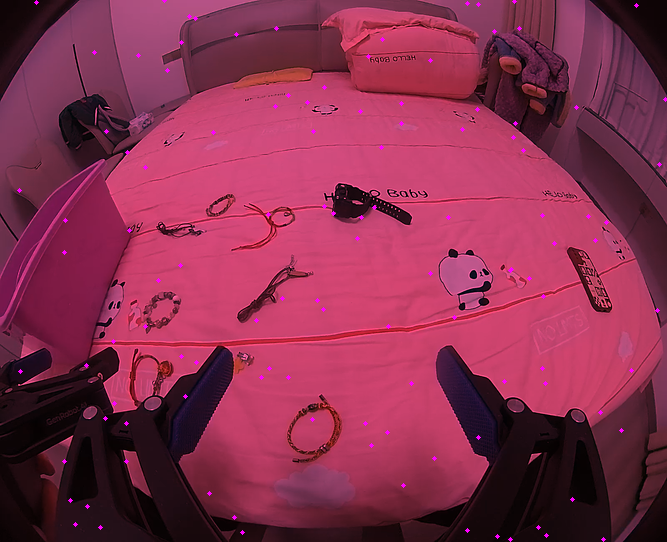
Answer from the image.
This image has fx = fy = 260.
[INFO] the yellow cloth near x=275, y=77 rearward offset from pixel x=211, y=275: 77.3 centimeters
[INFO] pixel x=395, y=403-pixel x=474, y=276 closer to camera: pixel x=395, y=403
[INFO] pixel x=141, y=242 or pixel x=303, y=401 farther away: pixel x=141, y=242
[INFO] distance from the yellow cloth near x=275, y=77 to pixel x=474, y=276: 154.8 centimeters
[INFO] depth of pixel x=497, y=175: 51.8 centimeters
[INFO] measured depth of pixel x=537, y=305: 29.8 centimeters
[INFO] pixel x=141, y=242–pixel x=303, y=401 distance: 43.9 centimeters
